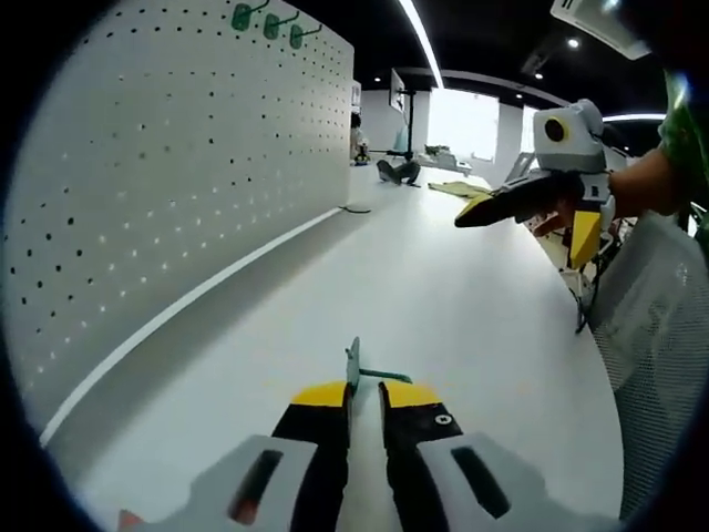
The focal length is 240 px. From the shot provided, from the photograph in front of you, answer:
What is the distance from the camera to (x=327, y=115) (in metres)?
0.332

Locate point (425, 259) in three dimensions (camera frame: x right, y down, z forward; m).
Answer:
(0.082, -0.016, 0.294)

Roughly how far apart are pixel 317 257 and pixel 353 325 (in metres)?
0.126

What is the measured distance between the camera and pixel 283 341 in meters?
0.168

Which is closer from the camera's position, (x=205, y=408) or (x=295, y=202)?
(x=205, y=408)

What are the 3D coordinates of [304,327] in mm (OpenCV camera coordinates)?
(-47, 45, 183)

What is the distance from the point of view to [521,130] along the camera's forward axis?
12.416 feet

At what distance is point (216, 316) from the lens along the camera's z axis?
0.601ft

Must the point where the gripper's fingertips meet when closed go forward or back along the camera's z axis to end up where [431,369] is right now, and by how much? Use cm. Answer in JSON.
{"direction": "forward", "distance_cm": 2.5}

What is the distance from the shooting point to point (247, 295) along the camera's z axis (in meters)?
0.213

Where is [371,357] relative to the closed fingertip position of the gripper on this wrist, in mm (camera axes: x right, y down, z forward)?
(10, 10, 35)

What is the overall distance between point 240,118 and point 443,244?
0.325 meters

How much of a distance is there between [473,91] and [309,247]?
6060 mm

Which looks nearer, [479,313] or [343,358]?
[343,358]

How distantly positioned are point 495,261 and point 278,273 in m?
0.294

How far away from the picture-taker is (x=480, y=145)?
171.44 inches

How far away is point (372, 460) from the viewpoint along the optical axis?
94 millimetres

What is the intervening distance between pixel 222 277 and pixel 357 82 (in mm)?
5258

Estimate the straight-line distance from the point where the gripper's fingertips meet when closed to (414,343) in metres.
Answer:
0.065

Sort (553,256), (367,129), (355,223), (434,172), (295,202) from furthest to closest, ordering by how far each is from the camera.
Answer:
(367,129) → (553,256) → (434,172) → (355,223) → (295,202)

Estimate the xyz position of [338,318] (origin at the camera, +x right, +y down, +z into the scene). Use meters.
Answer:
(-0.020, 0.039, 0.194)

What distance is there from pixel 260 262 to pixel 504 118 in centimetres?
611.8

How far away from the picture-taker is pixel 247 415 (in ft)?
0.363

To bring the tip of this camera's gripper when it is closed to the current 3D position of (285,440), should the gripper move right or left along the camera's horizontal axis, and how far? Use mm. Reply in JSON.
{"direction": "left", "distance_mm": 20}

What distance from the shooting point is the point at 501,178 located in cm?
451.9

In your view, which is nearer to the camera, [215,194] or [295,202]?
[215,194]

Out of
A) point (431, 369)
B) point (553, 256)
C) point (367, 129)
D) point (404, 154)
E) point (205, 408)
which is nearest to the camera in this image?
point (205, 408)
